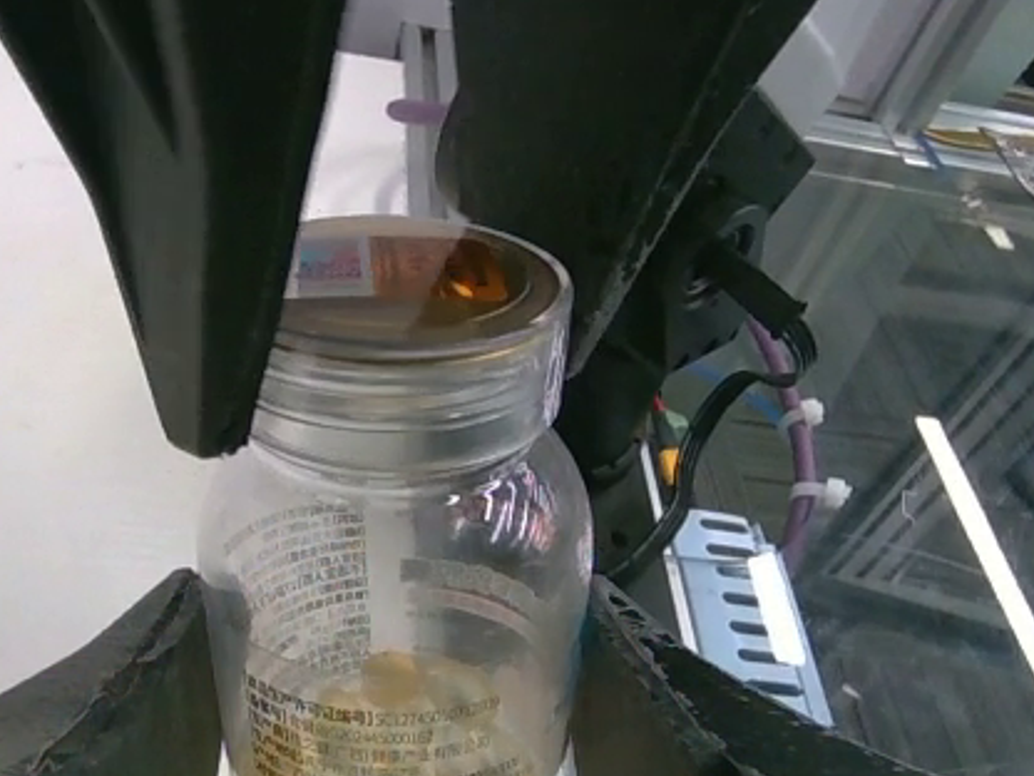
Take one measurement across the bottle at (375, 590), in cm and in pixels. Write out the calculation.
Real span ≈ 4.7 cm
Edges: (201, 568), (581, 616)
Span in pixels = sqrt((581 - 201)^2 + (616 - 568)^2) = 383 px
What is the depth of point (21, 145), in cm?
40.5
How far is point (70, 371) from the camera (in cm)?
32.6
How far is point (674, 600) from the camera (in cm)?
31.1
